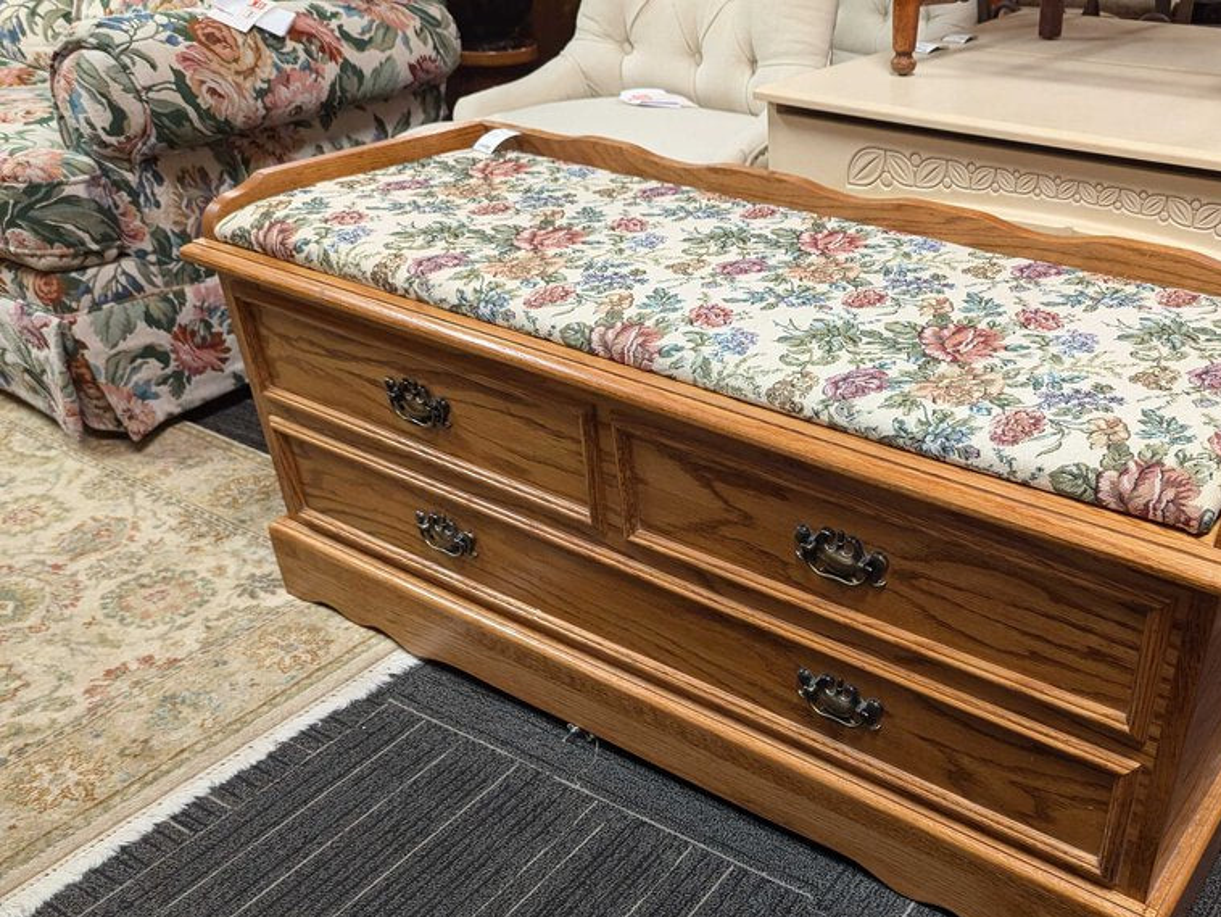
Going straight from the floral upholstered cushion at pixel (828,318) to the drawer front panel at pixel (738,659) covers 1.1 feet.
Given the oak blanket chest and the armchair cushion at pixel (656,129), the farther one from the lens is the armchair cushion.
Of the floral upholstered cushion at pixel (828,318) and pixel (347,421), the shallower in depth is the floral upholstered cushion at pixel (828,318).
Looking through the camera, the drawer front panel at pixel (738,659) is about 4.8 feet away.
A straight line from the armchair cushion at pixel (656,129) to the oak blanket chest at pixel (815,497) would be 3.7 feet long.
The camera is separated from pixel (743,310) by 4.5 feet.
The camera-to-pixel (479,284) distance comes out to 4.7 feet.
